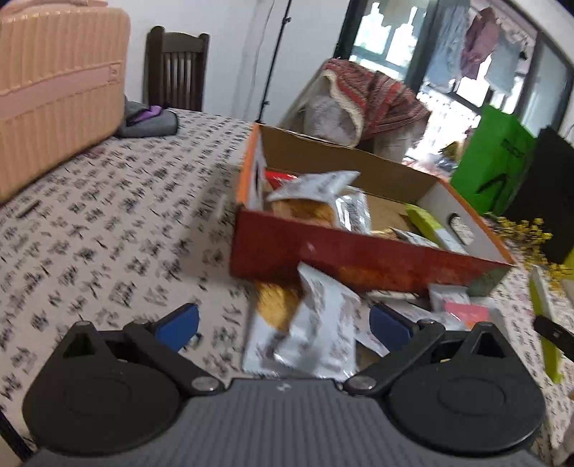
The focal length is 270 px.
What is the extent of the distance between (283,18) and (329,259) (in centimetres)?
163.6

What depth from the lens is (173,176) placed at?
0.325 meters

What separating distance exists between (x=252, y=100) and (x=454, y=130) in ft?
10.271

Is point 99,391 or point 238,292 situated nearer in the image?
point 99,391

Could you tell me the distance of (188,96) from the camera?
0.892 meters

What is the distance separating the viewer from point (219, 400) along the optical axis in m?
0.053

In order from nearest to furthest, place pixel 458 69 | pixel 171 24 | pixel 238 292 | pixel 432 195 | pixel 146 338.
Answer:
pixel 146 338
pixel 238 292
pixel 432 195
pixel 171 24
pixel 458 69

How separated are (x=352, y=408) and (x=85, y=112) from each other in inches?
17.47

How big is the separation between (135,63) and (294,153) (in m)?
0.584

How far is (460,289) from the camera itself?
0.244 meters

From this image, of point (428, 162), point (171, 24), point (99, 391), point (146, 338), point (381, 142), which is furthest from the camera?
point (428, 162)

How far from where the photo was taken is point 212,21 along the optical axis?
86.1cm

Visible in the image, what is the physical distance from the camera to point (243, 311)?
199mm

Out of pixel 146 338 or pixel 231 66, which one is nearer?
pixel 146 338

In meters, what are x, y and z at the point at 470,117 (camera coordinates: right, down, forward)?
(2.704, -1.768, 2.904)

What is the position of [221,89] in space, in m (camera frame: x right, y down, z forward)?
(-0.368, -0.869, 1.356)

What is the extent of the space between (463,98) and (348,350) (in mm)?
4153

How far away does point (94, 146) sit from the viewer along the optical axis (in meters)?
0.347

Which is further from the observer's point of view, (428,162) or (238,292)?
(428,162)

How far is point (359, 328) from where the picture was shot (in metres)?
0.209

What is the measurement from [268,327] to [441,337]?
0.411 ft

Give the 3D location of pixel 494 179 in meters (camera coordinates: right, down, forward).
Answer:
(0.504, -0.143, 0.488)

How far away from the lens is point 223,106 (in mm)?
1503
